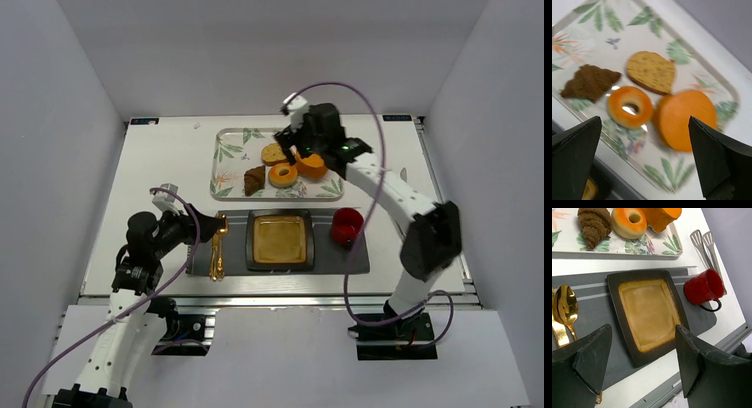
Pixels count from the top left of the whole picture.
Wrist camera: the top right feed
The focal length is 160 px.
Q1. Looking at this frame, should the TCP go left to align with the leaf-printed tray near (556, 37)? Yes or no?
A1. yes

Q2. how far left or right do the fingers have to go to be in line with the bread near (651, 72)
A2. 0.2 in to the right

Q3. If the end effector travels 9.2 in straight along where it's pointed, does it stop short of the glazed donut near (630, 106)? Yes or no?
A3. no

Q4. What distance along the pointing axis separates the jaws from the bread near (651, 72)?
A4. 7.8 in

Q5. Should the hand be moved left or right to match up with the glazed donut near (630, 106)?
A5. left

Q6. Is the dark croissant near (589, 82) at a distance of less than 6 in from the tips of the gripper fingers? Yes or no?
A6. no

